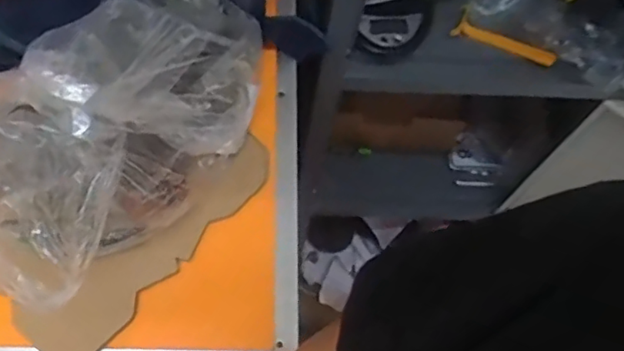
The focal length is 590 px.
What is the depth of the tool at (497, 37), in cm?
63.8
